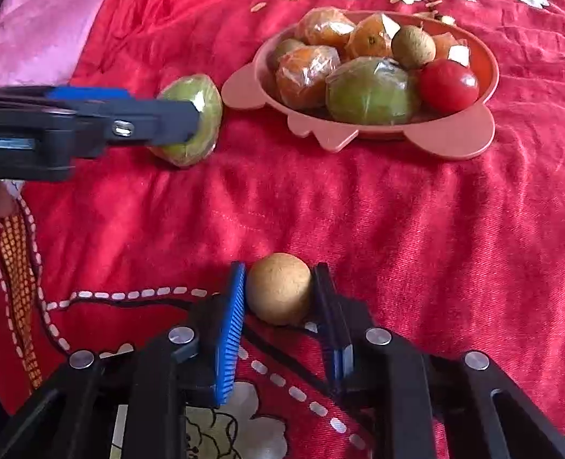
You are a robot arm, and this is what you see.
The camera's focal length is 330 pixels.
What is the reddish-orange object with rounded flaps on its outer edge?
A bowl
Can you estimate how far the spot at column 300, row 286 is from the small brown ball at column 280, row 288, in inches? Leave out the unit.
0.3
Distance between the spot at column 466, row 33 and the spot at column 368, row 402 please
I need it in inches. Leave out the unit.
8.5
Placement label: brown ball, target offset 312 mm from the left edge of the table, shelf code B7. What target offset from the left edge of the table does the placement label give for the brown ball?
312 mm
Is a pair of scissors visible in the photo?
No
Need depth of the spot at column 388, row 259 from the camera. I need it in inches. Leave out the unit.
4.8
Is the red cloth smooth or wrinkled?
Wrinkled
